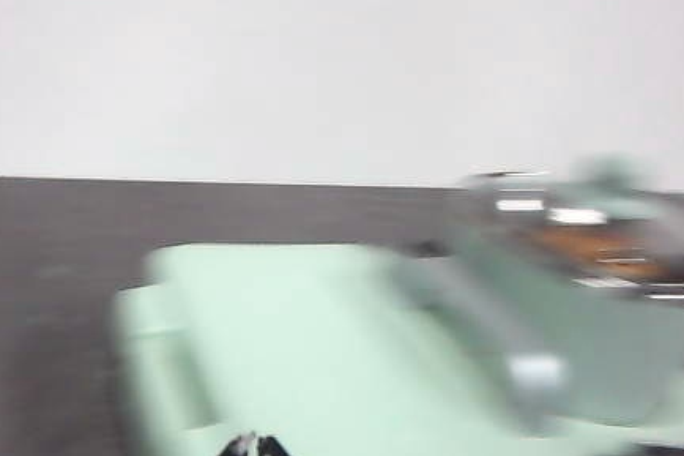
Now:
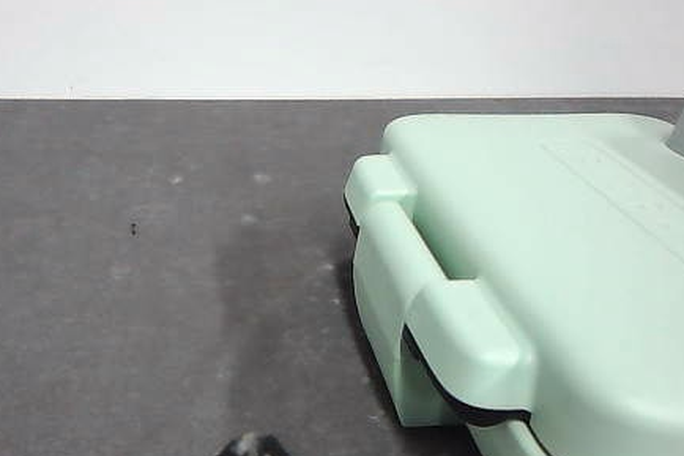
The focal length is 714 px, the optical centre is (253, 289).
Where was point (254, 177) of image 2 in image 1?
[40, 271]
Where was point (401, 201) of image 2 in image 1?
[167, 332]
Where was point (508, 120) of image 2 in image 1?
[257, 247]
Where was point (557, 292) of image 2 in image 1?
hidden
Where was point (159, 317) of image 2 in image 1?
out of view
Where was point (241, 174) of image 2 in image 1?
[30, 268]
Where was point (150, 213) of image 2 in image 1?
out of view
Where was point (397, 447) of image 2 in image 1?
out of view
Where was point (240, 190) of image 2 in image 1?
[28, 286]
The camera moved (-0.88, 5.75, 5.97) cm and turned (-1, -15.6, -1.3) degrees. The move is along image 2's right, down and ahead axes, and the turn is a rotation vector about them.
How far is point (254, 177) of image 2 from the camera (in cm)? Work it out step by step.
Match in image 1: (40, 271)
Lens distortion: small
Without the rotation = (40, 271) rotated by (1, 15.6, 1.3) degrees = (241, 257)
Shift in y = 257 - 177 = 80 px
Pixels from centre = 257 - 289 = -32 px
Depth = (focal length × move down - pixels from centre × move ahead) / shift = (714 × 5.75 - (-32) × 5.97) / 80 = (4105.5 - (-191.04)) / 80 = 4296.54 / 80 = 53.7 cm
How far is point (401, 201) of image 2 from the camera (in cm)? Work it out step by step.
Match in image 1: (167, 332)
Lens distortion: small
Without the rotation = (167, 332) rotated by (1, 15.6, 1.3) degrees = (362, 320)
Shift in y = 320 - 201 = 119 px
Pixels from centre = 320 - 289 = 31 px
Depth = (focal length × move down - pixels from centre × move ahead) / shift = (714 × 5.75 - 31 × 5.97) / 119 = (4105.5 - 185.07) / 119 = 3920.43 / 119 = 32.9 cm
